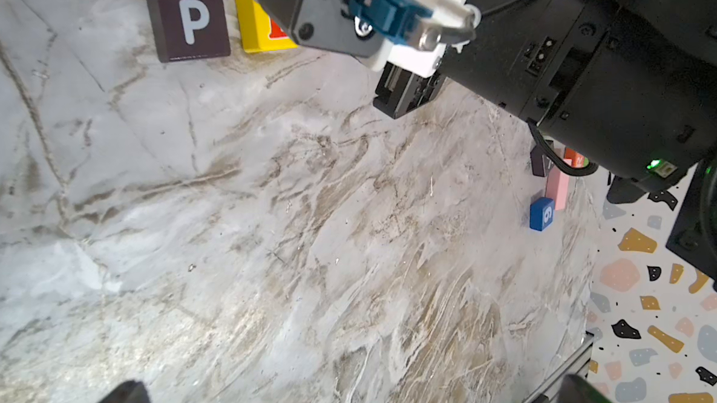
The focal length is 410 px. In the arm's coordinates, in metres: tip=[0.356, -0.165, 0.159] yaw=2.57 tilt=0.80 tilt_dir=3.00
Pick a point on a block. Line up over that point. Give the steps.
Block: pixel (261, 34)
Where the gripper would land: (150, 241)
Gap right in the image ≈ 0.051 m
Gap up in the image ≈ 0.094 m
Image right, in the arm's axes = (cos(yaw), sin(yaw)) = (cos(2.57), sin(2.57)) = (-0.841, 0.541)
Image up, in the arm's axes = (-sin(yaw), cos(yaw)) = (-0.541, -0.841)
Move = gap right · image right + gap up · image up = 0.051 · (-0.841, 0.541) + 0.094 · (-0.541, -0.841) = (-0.094, -0.051) m
New position = tip + move = (0.356, -0.165) + (-0.094, -0.051) = (0.262, -0.216) m
Length of the move = √((-0.094)² + (-0.051)²) = 0.107 m
Lined up already (within 0.02 m)? 0.107 ≥ 0.02, so no
